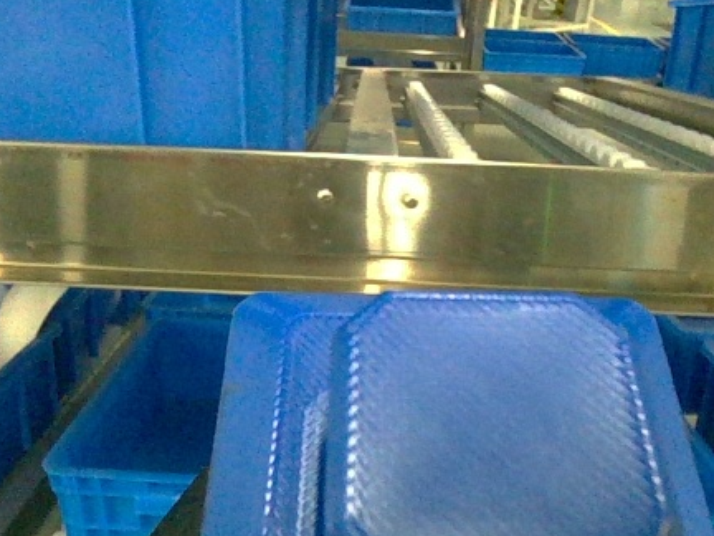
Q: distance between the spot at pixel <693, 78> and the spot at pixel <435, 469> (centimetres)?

About 128.8 centimetres

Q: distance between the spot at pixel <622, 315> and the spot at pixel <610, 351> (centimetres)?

About 0.4 centimetres

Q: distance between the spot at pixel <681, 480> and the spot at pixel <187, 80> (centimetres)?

About 40.0 centimetres

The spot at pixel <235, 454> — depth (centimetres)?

About 6.4 centimetres

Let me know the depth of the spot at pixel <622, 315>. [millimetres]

About 68 millimetres

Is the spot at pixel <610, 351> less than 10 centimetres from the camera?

Yes

